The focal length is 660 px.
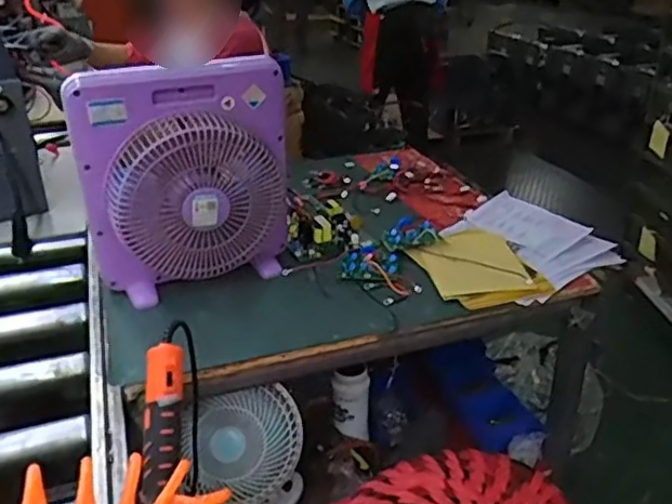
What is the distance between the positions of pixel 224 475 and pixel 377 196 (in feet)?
2.140

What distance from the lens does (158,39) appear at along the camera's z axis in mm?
1684

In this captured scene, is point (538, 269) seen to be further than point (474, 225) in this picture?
No

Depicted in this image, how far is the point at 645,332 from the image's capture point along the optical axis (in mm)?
2051

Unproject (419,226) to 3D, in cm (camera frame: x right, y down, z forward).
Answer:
(15.2, -4.6, 119.6)

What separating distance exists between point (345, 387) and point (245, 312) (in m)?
0.336

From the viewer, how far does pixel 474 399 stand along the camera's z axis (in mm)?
1353

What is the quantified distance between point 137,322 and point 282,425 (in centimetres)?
27.1

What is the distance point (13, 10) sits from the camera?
1.979 m

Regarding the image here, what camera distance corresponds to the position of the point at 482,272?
1.082 m

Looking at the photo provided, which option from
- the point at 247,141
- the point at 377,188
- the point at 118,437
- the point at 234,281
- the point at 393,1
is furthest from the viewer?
the point at 393,1

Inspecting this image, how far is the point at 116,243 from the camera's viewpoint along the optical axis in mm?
1019

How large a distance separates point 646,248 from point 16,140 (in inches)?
72.83

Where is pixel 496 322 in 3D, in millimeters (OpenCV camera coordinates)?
(253, 112, 1029)

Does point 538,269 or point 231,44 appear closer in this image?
point 538,269

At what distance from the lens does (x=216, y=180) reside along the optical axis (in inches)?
38.52

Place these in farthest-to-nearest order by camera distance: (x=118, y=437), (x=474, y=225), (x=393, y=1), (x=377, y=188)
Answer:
(x=393, y=1)
(x=377, y=188)
(x=474, y=225)
(x=118, y=437)

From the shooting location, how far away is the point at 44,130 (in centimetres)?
153.0

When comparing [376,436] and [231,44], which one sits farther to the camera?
[231,44]

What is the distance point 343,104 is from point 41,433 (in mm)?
1931

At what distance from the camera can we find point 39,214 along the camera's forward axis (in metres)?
1.384

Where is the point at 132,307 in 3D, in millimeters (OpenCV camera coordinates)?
(-313, 86, 1035)

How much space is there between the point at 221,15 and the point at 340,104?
3.469ft
